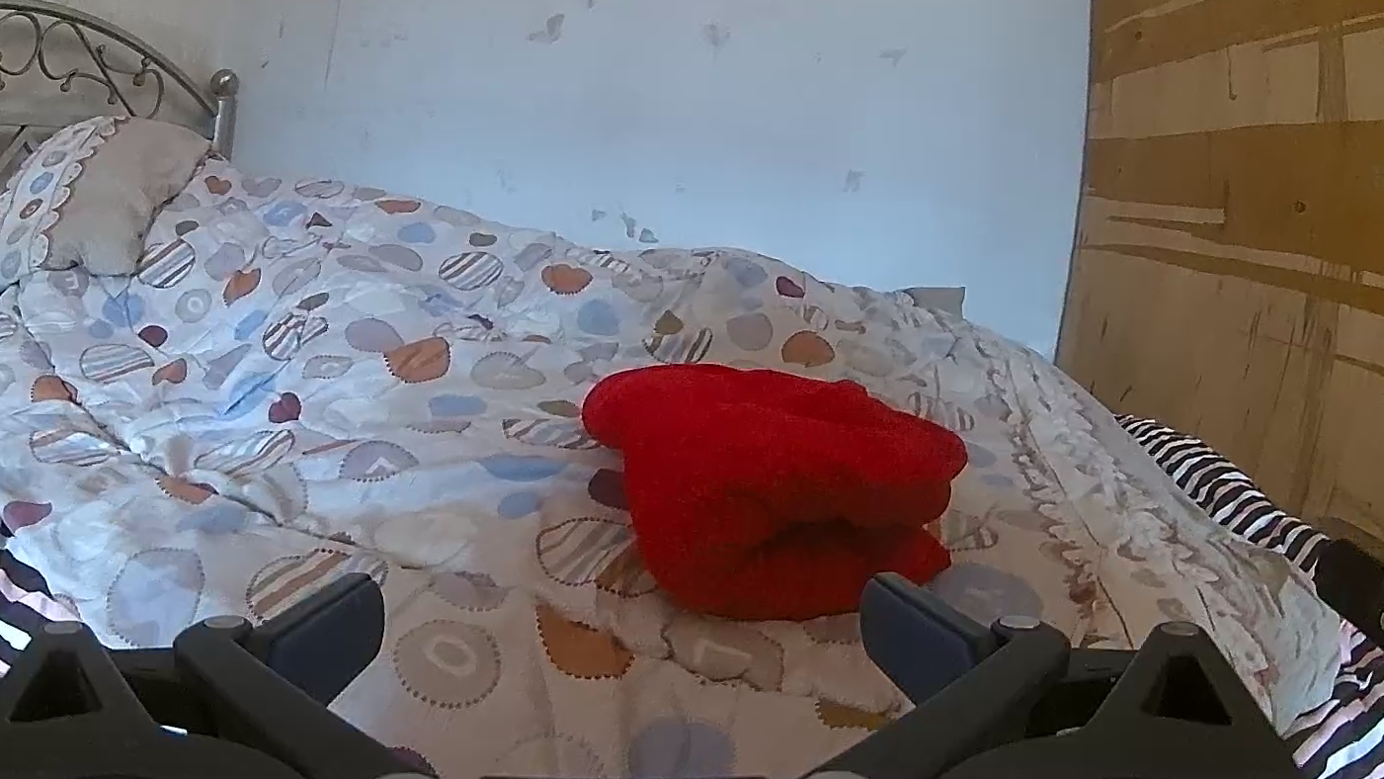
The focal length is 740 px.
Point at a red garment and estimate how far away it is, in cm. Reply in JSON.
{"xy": [777, 486], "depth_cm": 36.0}
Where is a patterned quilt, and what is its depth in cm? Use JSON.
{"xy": [298, 363], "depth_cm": 65.1}
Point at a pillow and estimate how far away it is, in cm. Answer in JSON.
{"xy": [91, 210], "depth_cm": 76.1}
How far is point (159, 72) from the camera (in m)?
1.460
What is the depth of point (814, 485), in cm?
36.2
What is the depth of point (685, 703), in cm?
32.2
